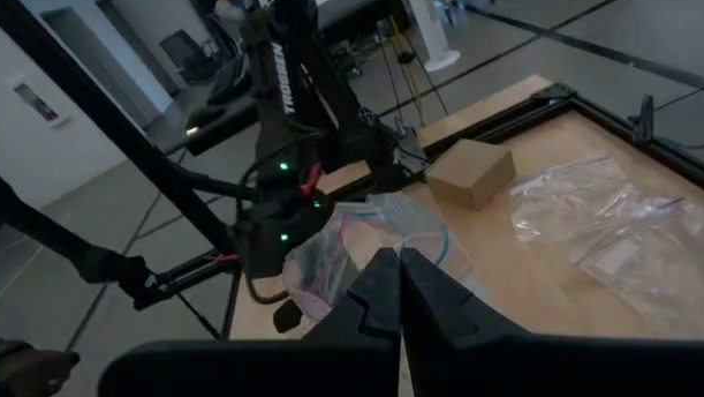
Tell me the distance from the viewpoint to the spot at pixel 468,98. Round it.
Around 8ft.

distance camera the spot at pixel 119,292
Round it.
That's 8ft.

Compute the depth of the spot at pixel 91,172 in camera coordinates. Round it.
About 15ft from the camera.

Estimate the camera's range to the spot at pixel 658,21. Round it.
Somewhere near 7ft.

the camera and the spot at pixel 577,239 less than 4ft apart? True or false?
true

